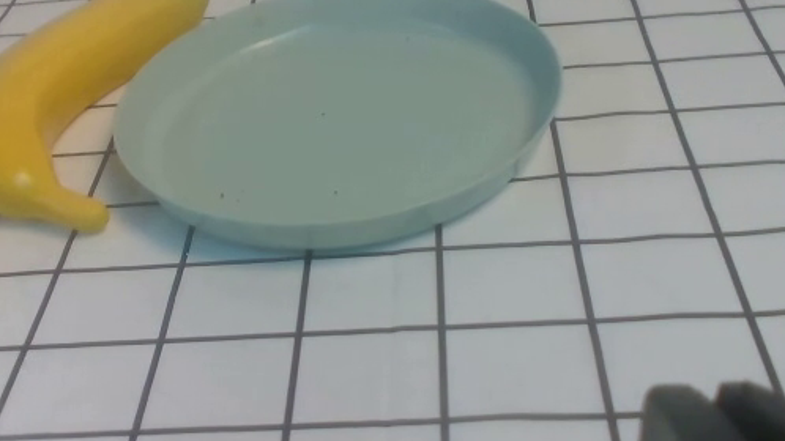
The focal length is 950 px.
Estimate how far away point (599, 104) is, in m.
0.399
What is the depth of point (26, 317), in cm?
34.5
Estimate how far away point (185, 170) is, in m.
0.395
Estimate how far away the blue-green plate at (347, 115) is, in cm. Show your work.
Physical size ≈ 18.1 cm
Edge pixels: (117, 149), (561, 86)
Size in the image = sqrt((561 - 117)^2 + (149 - 86)^2) = 448 px
Depth = focal length * physical size / size in the image = 950 * 18.1 / 448 = 38.4 cm
